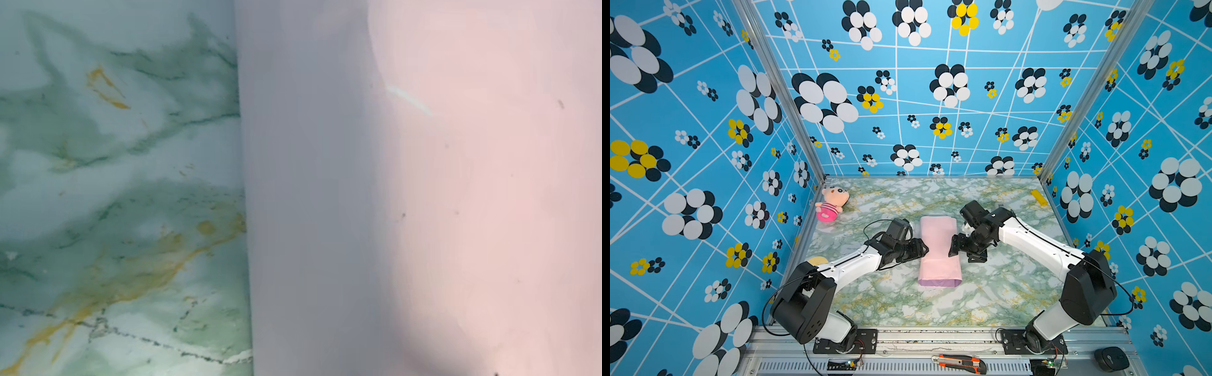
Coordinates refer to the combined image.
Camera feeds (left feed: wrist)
Input: Say the depth of pixel column 513, row 205.
Output: ~9.7 cm
Input: Checking: how far is the paper seen at column 447, row 184 from my camera right now?
Output: ~8.9 cm
Input: Please tell me the depth of pixel column 528, row 238 as seen from the camera.
Output: ~9.9 cm
